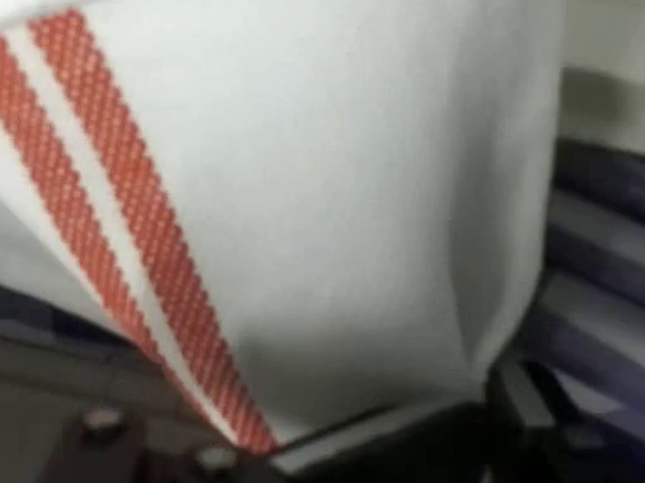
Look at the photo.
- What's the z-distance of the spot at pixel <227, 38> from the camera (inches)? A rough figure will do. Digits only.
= 6
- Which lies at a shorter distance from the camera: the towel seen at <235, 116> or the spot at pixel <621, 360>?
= towel seen at <235, 116>
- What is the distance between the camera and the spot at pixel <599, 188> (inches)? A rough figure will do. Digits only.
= 7
